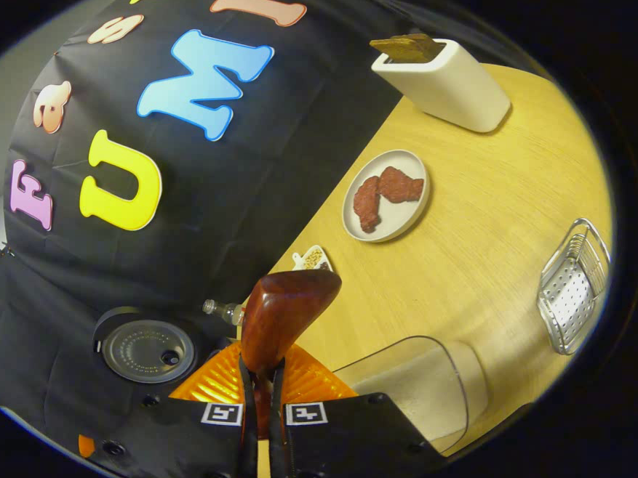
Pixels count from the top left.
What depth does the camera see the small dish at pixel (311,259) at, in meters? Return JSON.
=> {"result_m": 0.585}
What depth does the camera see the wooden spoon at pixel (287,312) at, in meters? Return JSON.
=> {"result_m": 0.081}
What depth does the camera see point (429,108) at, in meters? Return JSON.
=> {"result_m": 0.356}
